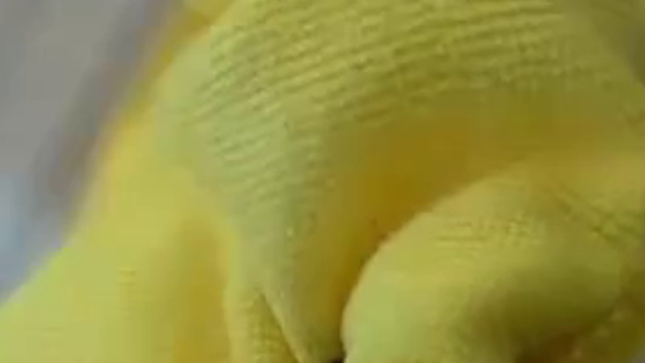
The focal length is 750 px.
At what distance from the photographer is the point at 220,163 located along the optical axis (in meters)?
0.110

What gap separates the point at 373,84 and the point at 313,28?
0.038 feet

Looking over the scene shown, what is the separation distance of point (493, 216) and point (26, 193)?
0.552 feet

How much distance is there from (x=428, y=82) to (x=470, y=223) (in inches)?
0.79

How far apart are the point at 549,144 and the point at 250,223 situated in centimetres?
4.3

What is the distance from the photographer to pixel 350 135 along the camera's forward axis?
0.104 metres

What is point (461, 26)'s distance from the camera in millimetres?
102

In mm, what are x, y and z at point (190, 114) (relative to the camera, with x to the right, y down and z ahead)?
(-19, -10, 112)

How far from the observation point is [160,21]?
238mm

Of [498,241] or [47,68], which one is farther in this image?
[47,68]

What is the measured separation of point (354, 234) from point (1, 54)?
0.635 ft

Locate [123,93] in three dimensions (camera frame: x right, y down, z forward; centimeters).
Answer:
(-6.0, -2.6, 22.9)

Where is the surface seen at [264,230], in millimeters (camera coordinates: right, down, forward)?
(-8, 7, 108)

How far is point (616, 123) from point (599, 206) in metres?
0.012

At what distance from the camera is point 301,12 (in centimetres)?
10.6

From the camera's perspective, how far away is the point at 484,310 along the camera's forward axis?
8.6cm

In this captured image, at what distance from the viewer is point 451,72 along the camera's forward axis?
0.336 feet

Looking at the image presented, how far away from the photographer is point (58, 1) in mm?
259

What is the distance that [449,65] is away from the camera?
102 mm
